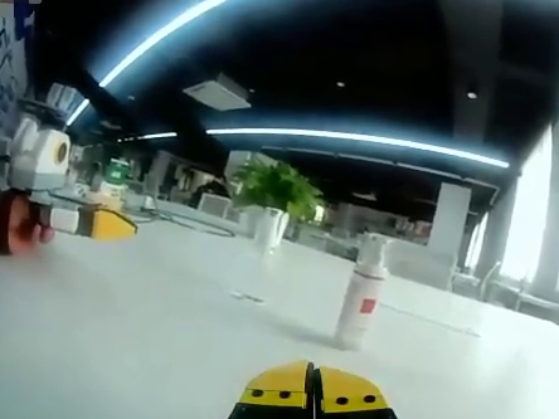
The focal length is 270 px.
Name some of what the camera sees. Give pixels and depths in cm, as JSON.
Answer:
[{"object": "pump bottle", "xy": [360, 291], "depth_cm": 24.3}]

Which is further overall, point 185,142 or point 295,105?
point 185,142

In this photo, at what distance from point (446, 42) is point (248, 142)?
403.8 centimetres

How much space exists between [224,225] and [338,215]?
418.6 cm

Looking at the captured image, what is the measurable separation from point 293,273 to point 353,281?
1.121ft

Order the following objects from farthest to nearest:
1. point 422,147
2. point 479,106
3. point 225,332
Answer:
point 422,147, point 479,106, point 225,332

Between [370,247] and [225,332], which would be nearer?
[225,332]

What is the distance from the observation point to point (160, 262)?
0.384m

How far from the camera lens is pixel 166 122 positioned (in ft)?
17.037

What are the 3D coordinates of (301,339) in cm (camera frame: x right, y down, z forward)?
(1.9, 13.1, 24.8)

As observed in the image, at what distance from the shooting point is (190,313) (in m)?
0.243

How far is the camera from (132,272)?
0.989ft

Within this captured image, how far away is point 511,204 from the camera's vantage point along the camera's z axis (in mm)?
3180

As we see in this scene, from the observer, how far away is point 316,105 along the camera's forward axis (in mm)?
3659

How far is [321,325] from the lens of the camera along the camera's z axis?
301 mm

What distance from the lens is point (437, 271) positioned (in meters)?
1.009

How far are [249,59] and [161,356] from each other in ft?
11.522

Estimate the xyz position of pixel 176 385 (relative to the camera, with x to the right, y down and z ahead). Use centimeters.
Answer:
(-6.8, 10.4, 13.0)
